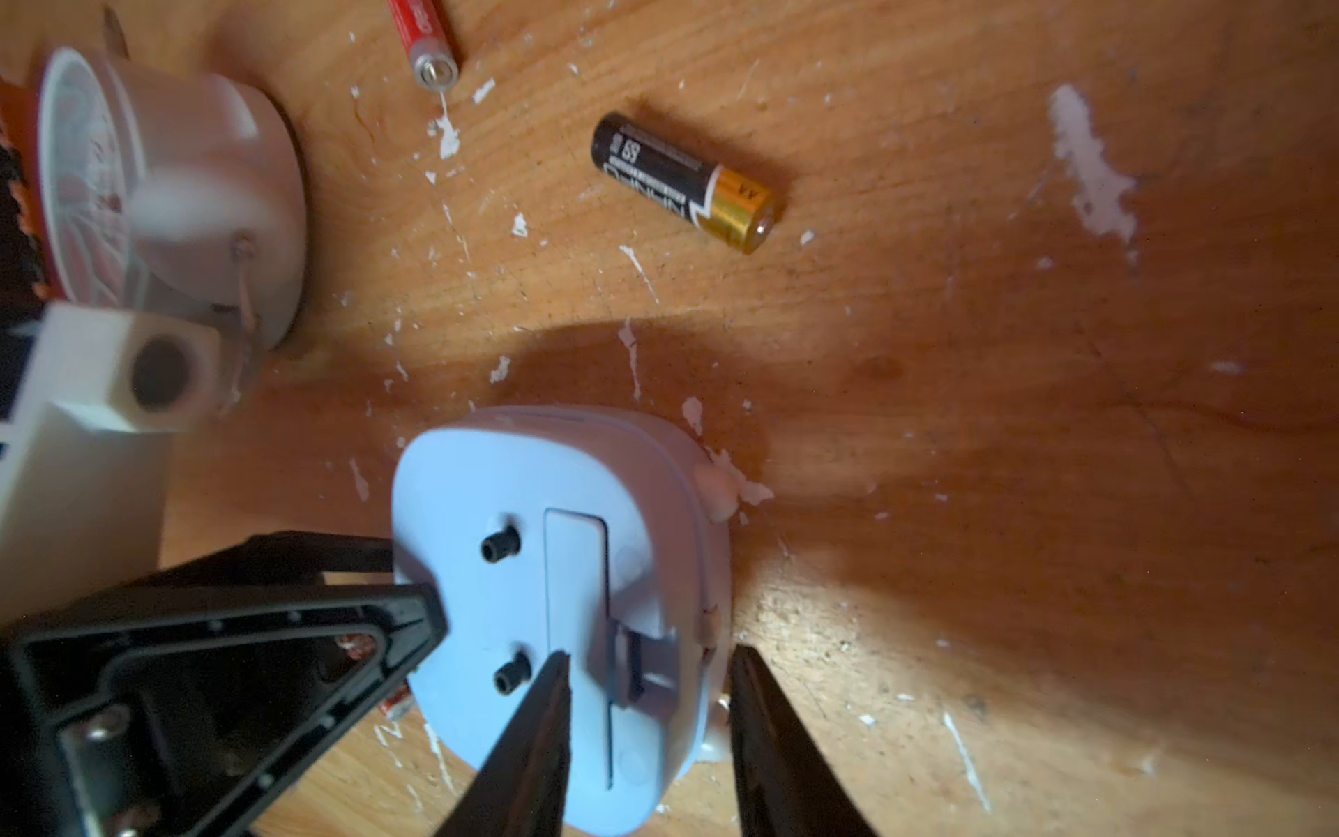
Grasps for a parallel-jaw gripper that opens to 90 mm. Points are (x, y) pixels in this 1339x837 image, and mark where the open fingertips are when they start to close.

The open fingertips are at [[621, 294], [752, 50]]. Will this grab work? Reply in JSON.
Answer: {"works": true}

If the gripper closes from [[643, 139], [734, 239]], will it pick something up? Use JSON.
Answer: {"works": false, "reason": "too_narrow"}

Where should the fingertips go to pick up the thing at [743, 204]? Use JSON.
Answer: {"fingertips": [[655, 259], [723, 107]]}

